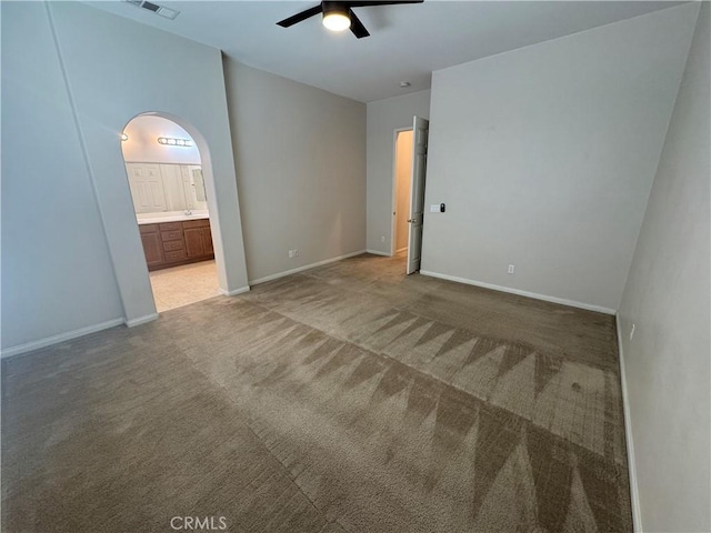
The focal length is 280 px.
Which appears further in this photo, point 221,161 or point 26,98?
point 221,161

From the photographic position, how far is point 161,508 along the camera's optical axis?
133 centimetres

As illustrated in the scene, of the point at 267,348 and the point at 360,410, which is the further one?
the point at 267,348

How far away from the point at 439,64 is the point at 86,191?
4.12 meters

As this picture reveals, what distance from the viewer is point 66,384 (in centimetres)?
214

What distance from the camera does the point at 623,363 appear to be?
223 cm

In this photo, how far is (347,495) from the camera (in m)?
1.38

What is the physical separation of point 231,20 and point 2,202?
96.8 inches

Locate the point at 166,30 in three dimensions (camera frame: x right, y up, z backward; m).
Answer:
(-1.85, 2.31, -2.78)

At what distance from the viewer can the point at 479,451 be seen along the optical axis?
159cm

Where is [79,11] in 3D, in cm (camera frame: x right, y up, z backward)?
(-228, 211, -235)

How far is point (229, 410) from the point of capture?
189 centimetres

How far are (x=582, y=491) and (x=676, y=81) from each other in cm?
345

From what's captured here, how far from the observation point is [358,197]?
18.4ft

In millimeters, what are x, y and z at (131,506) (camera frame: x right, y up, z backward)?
(-1053, -1131, -1335)

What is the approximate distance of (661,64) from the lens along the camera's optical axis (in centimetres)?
255

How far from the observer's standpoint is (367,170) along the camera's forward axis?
18.6ft

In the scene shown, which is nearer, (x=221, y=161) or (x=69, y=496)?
(x=69, y=496)

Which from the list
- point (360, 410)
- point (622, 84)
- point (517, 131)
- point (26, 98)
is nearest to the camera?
point (360, 410)

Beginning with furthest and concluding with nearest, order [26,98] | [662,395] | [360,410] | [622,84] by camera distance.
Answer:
1. [622,84]
2. [26,98]
3. [360,410]
4. [662,395]

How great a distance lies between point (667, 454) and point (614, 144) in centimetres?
296

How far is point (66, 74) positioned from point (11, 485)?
295 cm

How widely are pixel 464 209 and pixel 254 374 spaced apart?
3315 mm
